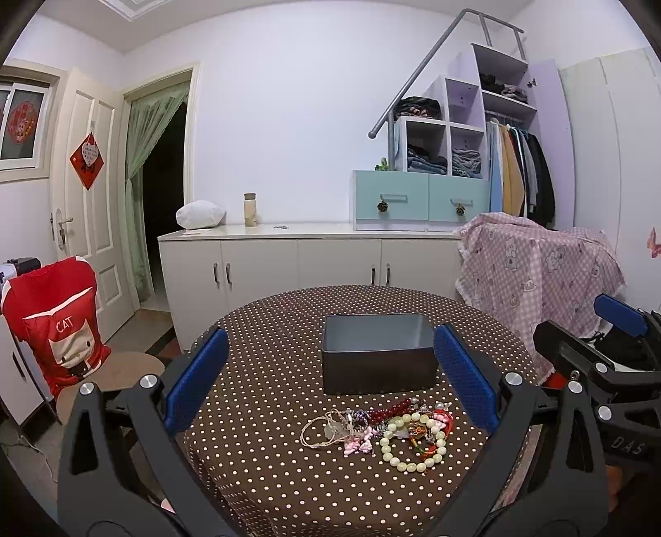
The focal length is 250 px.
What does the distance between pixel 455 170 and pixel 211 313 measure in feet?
4.885

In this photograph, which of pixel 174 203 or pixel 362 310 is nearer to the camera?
pixel 362 310

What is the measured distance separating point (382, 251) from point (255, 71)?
1456mm

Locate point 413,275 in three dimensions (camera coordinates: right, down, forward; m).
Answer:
(0.381, 0.094, 1.162)

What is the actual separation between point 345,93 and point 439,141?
66.1 cm

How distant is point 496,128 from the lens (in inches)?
41.60

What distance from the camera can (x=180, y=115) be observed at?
1592 mm

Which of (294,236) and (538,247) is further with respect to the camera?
(294,236)

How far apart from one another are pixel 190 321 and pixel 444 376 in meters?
1.342

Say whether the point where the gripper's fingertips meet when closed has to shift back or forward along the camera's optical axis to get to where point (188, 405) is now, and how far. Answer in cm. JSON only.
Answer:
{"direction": "back", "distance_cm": 6.5}

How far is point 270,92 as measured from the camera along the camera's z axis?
1.384 meters

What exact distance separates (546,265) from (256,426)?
38.03 inches

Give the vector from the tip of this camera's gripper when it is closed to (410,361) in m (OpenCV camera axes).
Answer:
(0.089, 0.087, 0.135)

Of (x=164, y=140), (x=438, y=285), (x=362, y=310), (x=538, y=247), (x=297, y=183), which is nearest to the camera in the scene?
(x=362, y=310)

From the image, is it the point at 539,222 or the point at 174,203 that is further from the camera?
the point at 174,203

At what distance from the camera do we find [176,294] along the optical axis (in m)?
1.190

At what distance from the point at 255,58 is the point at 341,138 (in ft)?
2.909

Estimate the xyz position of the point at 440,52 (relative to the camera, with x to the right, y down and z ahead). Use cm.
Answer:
(76.7, -144.6, 126.8)

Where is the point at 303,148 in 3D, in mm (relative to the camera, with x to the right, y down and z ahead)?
(-178, -656, 1468)

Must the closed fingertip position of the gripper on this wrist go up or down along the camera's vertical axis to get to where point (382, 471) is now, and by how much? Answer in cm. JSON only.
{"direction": "down", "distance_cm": 16.1}

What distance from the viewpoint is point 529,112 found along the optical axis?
1.094 m

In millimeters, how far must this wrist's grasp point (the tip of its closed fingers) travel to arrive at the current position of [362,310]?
399

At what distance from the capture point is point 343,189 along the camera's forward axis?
60.01 inches

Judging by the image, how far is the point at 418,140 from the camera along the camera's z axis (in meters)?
1.436

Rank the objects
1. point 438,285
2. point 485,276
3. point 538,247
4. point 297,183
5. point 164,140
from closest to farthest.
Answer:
1. point 538,247
2. point 485,276
3. point 438,285
4. point 297,183
5. point 164,140

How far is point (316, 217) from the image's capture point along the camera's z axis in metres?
1.569

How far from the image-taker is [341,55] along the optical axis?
4.310 ft
